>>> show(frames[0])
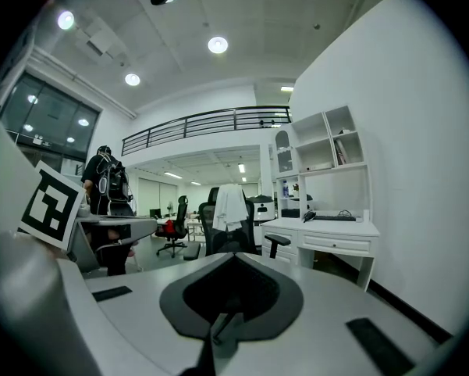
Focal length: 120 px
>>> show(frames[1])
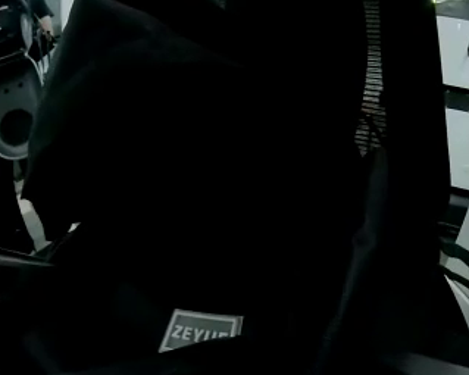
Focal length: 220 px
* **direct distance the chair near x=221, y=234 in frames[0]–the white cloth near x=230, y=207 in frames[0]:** 0.25 m.
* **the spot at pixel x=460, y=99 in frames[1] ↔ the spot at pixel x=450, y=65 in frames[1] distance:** 0.15 m.
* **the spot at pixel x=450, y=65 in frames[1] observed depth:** 0.60 m.
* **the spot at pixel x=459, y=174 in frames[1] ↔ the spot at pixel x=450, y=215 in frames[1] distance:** 0.20 m.
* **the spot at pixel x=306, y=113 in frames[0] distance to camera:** 2.05 m.
